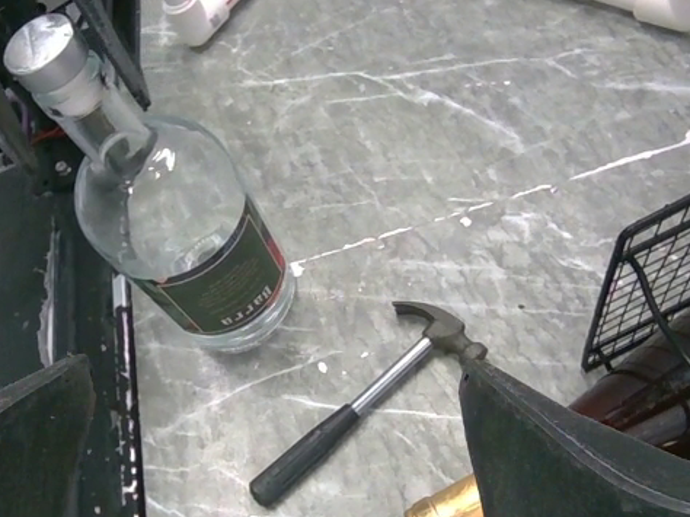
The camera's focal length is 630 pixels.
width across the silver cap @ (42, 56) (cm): 3.0
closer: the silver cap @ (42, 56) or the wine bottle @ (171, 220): silver cap
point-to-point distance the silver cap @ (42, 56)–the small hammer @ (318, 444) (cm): 25.8
